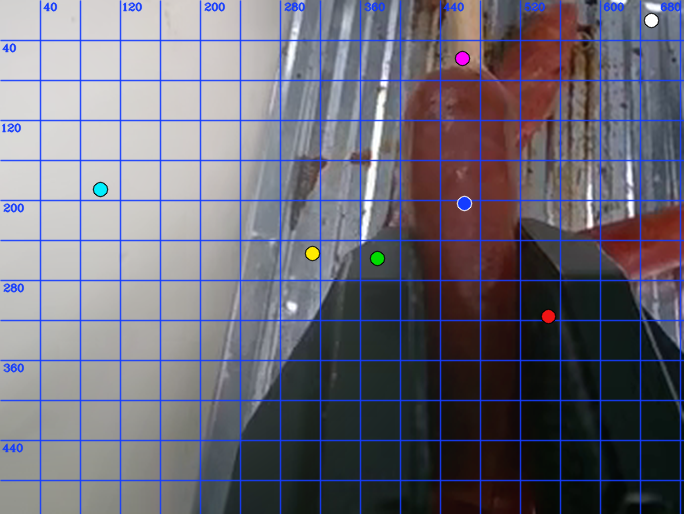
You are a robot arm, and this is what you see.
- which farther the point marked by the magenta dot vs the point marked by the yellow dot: the point marked by the yellow dot
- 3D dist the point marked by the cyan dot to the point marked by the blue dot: 13.0 cm
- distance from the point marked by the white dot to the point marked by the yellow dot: 13.0 cm
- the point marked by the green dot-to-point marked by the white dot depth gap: 14.3 cm
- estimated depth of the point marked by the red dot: 7.5 cm
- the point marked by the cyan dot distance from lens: 19.5 cm
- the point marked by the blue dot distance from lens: 8.7 cm
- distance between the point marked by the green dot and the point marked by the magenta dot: 4.1 cm
